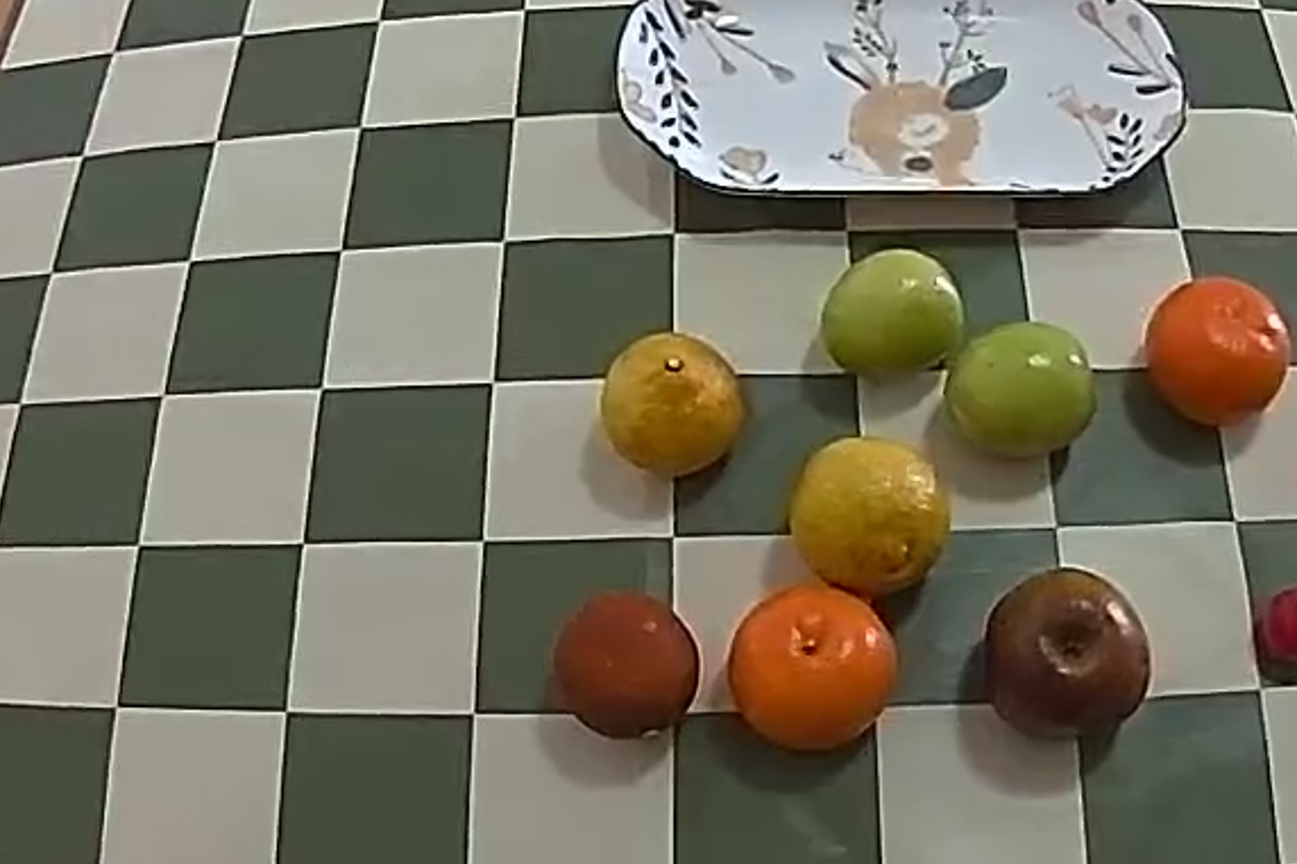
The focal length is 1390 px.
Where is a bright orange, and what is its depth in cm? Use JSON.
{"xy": [810, 658], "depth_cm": 49.8}
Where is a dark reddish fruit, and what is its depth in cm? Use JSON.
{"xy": [620, 658], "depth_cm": 50.8}
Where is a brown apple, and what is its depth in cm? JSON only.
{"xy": [1062, 647], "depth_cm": 49.1}
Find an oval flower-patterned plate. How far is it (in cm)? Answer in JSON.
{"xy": [785, 64], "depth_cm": 66.4}
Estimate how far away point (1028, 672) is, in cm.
49.3
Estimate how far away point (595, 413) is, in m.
0.595
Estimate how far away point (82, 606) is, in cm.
56.5
